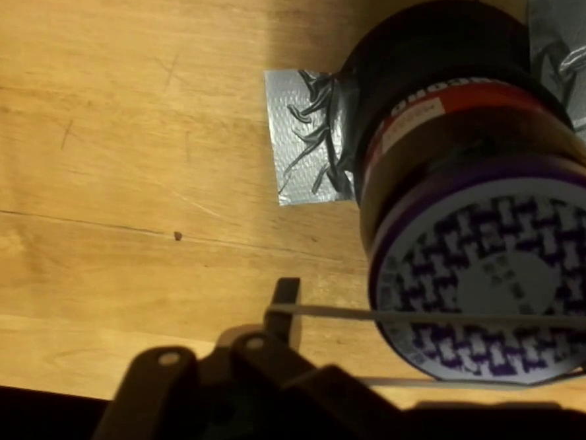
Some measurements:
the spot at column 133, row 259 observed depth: 11.5 inches
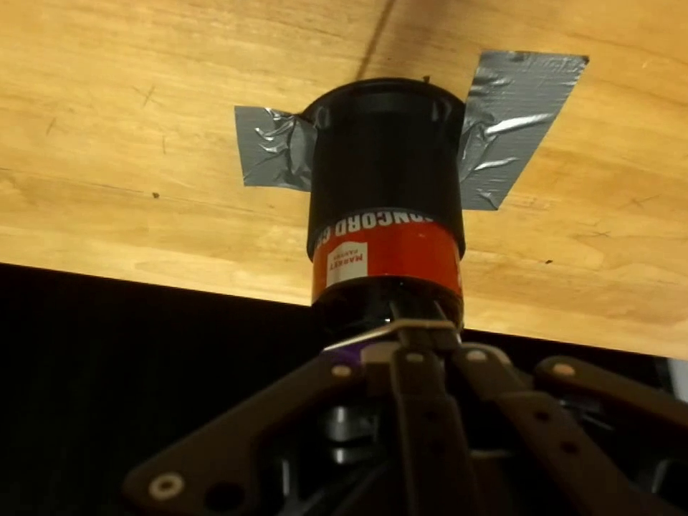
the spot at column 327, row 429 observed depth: 4.7 inches
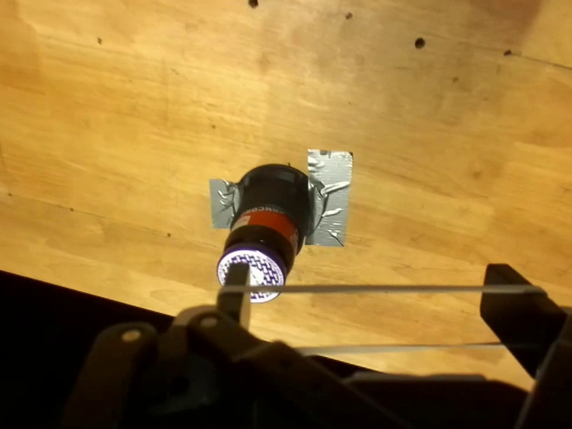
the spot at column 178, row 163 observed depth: 20.2 inches
